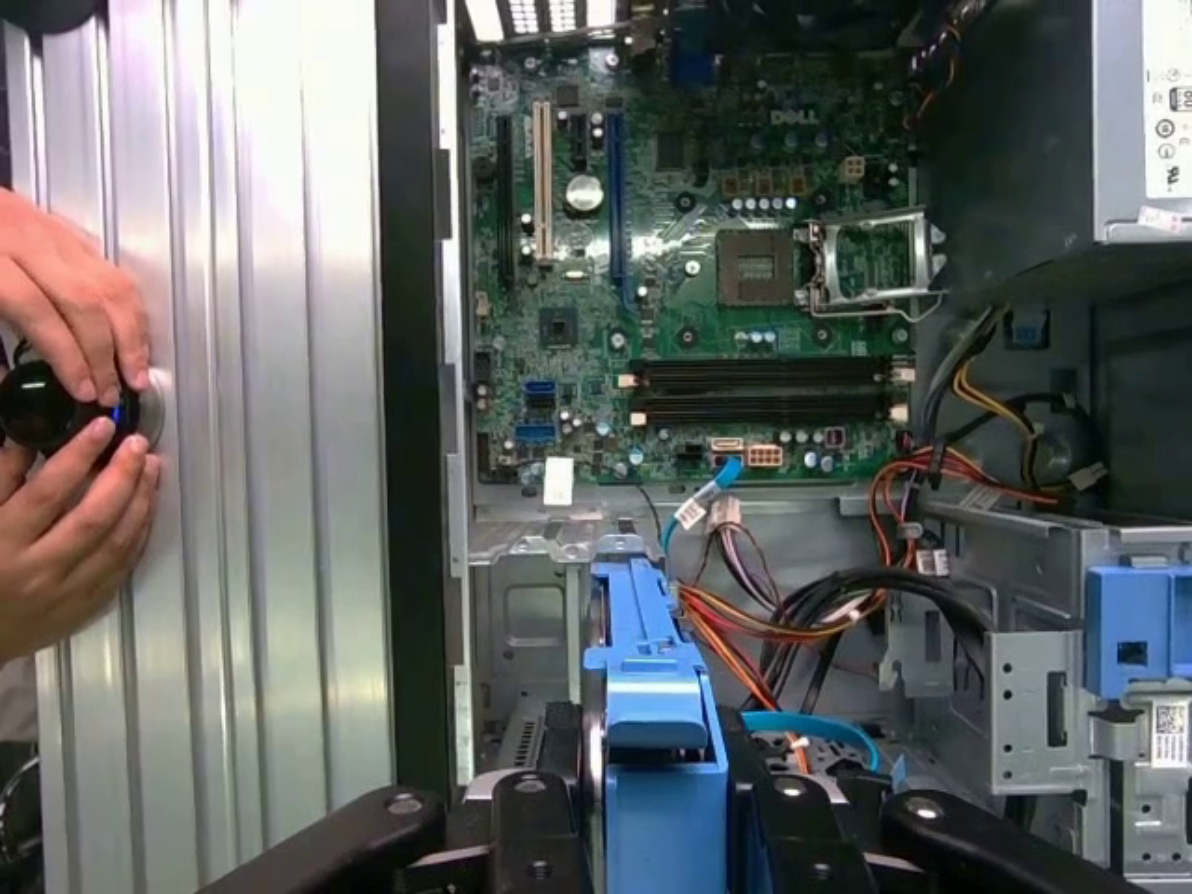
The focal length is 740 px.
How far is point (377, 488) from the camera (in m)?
0.433
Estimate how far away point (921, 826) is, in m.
0.100
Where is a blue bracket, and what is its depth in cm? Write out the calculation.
Location: (1137, 606)
Opposite edges: (1138, 568), (1138, 680)
Size in pixels = 680 - 568 = 112 px
Physical size ≈ 4.0 cm
Distance = focal length * physical size / size in pixels = 740 * 4.0 / 112 = 26.4 cm
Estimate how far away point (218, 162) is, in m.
0.427
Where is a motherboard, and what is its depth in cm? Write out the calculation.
Location: (656, 203)
Opposite edges: (691, 71), (693, 477)
Size in pixels = sqrt((693 - 691)^2 + (477 - 71)^2) = 406 px
Physical size ≈ 22.4 cm
Distance = focal length * physical size / size in pixels = 740 * 22.4 / 406 = 40.8 cm
